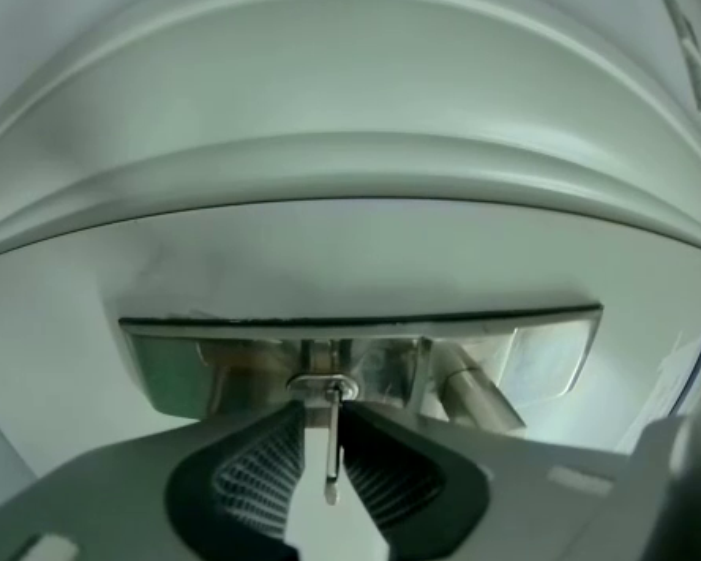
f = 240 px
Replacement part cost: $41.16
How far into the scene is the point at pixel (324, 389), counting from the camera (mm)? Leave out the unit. 121
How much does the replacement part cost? The replacement part costs $41.16.
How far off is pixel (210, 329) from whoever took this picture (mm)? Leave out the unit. 106
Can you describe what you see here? My dark gripper fingers are around a thin metal piece in front of a shiny metal plate set on a pale surface, with a curved, ridged moulding above it.
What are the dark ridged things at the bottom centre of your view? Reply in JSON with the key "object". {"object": "gripper fingers"}
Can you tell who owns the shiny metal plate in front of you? No, I can't tell who owns it from the picture.
